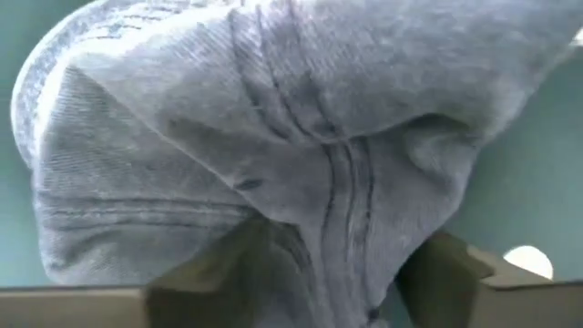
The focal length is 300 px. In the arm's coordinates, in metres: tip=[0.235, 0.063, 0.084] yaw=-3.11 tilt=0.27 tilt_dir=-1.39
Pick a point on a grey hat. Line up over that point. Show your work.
Grey hat: at (304, 113)
Spot straight below the gripper: (321, 218)
Offset right in the picture ≈ -0.006 m
Offset up in the picture ≈ 0.035 m
Picture right, in the arm's axes = (cos(yaw), sin(yaw)) = (cos(-3.11), sin(-3.11)) = (-1.000, -0.032)
Picture up, in the arm's axes = (-sin(yaw), cos(yaw)) = (0.032, -1.000)
Move = offset right × picture right + offset up × picture up = -0.006 × (-1.000, -0.032) + 0.035 × (0.032, -1.000) = (0.007, -0.035) m
Target = tip + move = (0.235, 0.063) + (0.007, -0.035) = (0.242, 0.028) m
Length of the move = √(0.007² + (-0.035)²) = 0.036 m
Already lined up (within 0.02 m)? 0.036 ≥ 0.02, so no
